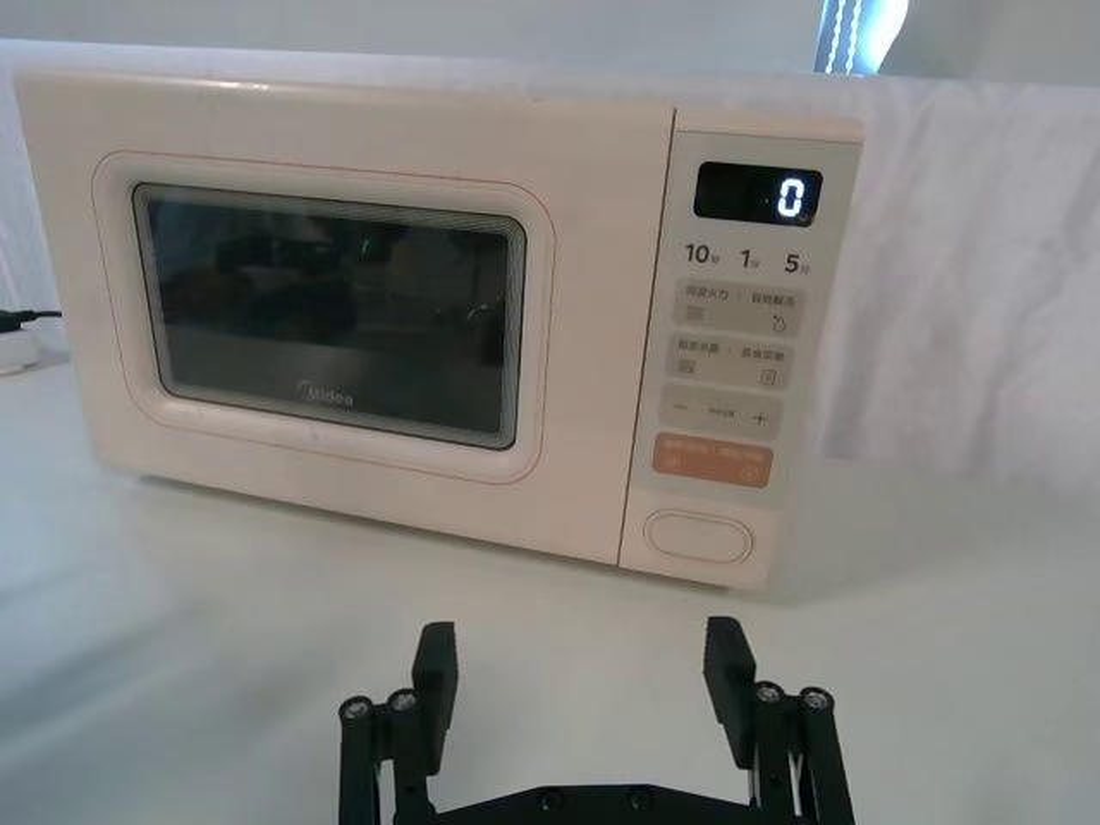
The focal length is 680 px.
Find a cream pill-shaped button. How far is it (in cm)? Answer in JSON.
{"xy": [696, 537], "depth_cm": 36.1}
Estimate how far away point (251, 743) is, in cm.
27.2
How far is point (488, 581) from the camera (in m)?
0.378
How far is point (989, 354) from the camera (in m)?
0.572
